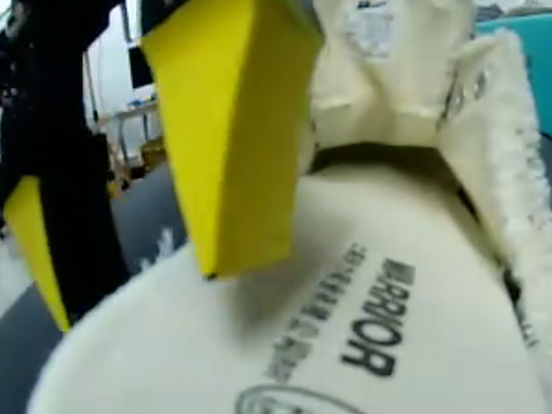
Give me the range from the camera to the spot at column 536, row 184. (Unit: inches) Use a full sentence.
The estimated depth of the spot at column 536, row 184 from the camera is 3.1in.
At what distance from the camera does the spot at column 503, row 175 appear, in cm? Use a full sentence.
Relative to the camera, the spot at column 503, row 175 sits at a depth of 8.5cm.
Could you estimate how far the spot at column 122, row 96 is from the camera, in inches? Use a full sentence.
Relative to the camera, the spot at column 122, row 96 sits at a depth of 131.7in.
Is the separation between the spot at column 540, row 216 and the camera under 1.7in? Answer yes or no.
No
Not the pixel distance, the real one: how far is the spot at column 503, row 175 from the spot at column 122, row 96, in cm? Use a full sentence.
distance from the spot at column 503, row 175 to the spot at column 122, row 96 is roughly 375.5cm
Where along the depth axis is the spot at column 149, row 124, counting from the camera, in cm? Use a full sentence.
The distance between the lens and the spot at column 149, row 124 is 352.0cm.
